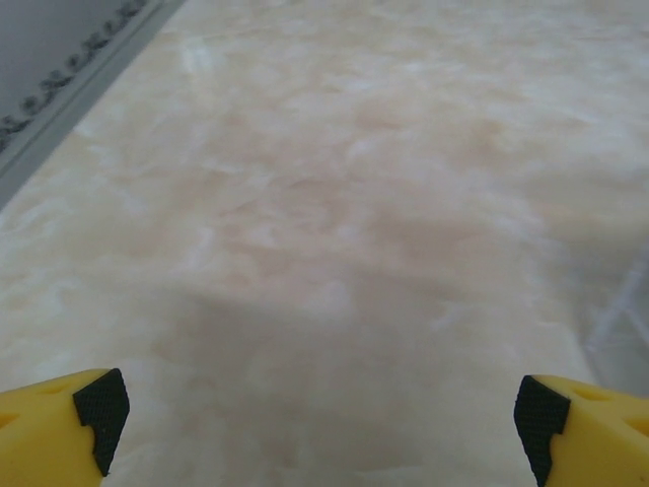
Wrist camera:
1. How far are the spot at pixel (556, 466) and the spot at pixel (114, 22) from each other? (Unit: cm)
~45.7 cm
2. Camera-wise, the spot at pixel (114, 22) or the spot at pixel (485, 234), which is closer?
the spot at pixel (485, 234)
3. In this photo, does the spot at pixel (347, 262) lie less than 8.9 cm from the point the shot was taken from?
no
4. camera-to-spot at pixel (177, 466) minus camera-to-spot at pixel (556, 466)? (Unit: cm)
~5.9 cm
5. Estimate depth: the spot at pixel (545, 372). (Unit: cm)
~15.3 cm
6. Depth to the spot at pixel (254, 214), please. (Unit: cm)
~20.0 cm
